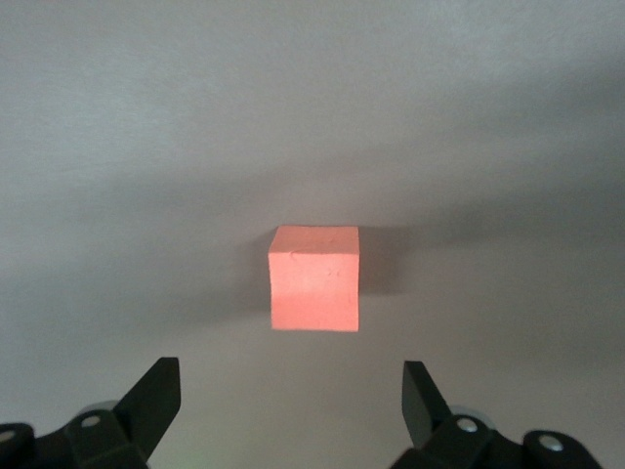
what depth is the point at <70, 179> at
The camera is 11.7 inches from the point at <70, 179>.
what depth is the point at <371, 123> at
The camera is 10.6 inches from the point at <371, 123>.
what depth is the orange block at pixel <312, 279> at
The camera is 9.8 inches from the orange block at pixel <312, 279>.
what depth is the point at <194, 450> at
The camera is 15.4 inches from the point at <194, 450>.
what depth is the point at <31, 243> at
The camera is 12.6 inches from the point at <31, 243>.
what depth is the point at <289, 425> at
The camera is 14.6 inches from the point at <289, 425>.
